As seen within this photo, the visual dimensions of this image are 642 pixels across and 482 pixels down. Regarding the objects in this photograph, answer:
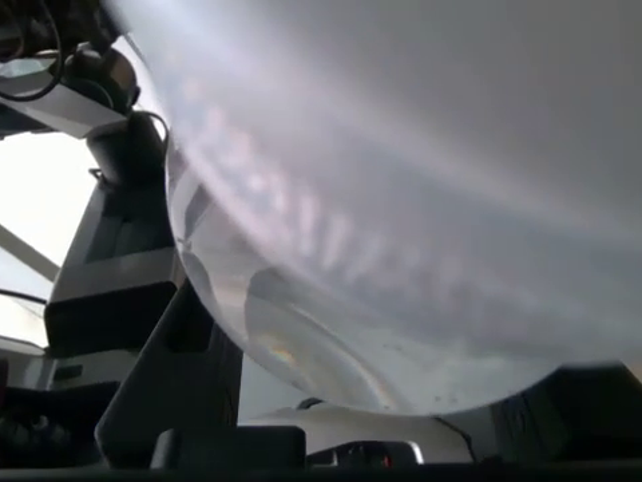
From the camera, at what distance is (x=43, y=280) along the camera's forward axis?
190.4 centimetres

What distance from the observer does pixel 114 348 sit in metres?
0.45

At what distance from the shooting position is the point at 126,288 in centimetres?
45.1

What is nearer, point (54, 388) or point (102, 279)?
point (54, 388)

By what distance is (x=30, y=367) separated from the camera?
1.346 ft

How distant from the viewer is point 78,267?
0.50 meters

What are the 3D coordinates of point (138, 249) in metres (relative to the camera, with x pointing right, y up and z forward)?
(-0.210, -0.010, 0.497)

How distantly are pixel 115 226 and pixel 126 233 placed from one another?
2.6 cm

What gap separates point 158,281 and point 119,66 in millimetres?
257

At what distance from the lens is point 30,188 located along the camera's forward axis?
176.1 centimetres

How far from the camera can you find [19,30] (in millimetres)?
440

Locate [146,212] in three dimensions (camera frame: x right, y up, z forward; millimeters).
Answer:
(-217, 36, 537)

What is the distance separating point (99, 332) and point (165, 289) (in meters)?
0.08

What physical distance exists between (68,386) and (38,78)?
331mm

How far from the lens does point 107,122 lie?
0.50 m

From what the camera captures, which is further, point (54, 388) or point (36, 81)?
point (36, 81)

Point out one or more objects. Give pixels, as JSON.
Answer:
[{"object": "water bottle", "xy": [447, 200]}]
